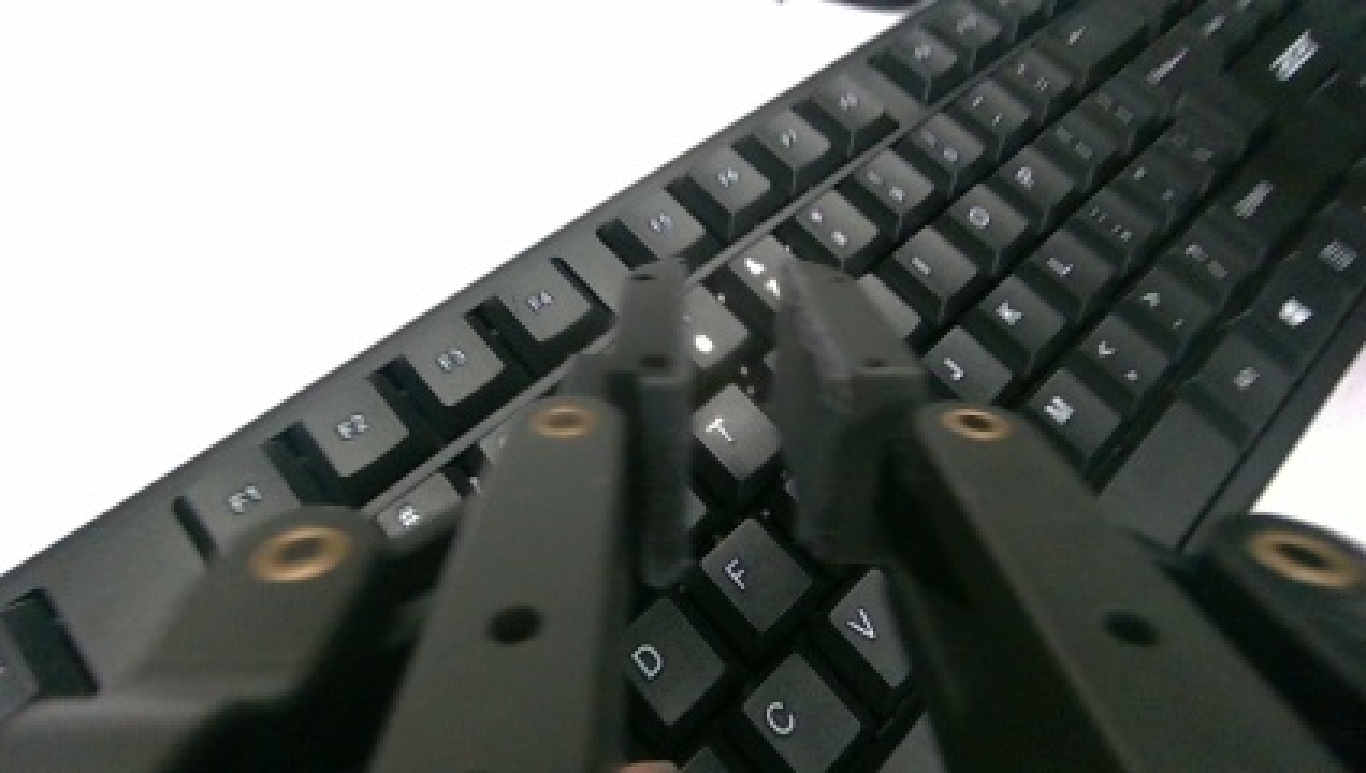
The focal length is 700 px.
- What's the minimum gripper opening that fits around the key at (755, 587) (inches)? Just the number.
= 0.6
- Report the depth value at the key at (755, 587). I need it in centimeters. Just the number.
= 10.8
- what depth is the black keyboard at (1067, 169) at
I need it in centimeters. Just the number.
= 15.7
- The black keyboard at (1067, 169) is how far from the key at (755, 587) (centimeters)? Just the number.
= 12.0
